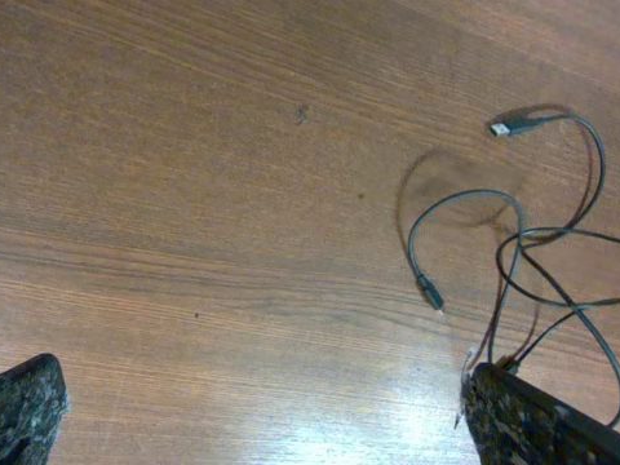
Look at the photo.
I'd like the distance from the camera to the spot at [385, 363]. Use cm.
=> around 38.3 cm
hey which is further back, the silver-tipped plug seen at [503, 128] or the spot at [3, 337]
=> the silver-tipped plug seen at [503, 128]
Need to know the nearer one: the spot at [438, 163] or the spot at [14, 395].
=> the spot at [14, 395]
Which is the closer of the two, the spot at [514, 84] or the spot at [172, 25]?
=> the spot at [172, 25]
camera to the spot at [478, 142] distance pls
Use cm.
=> around 39.6 cm
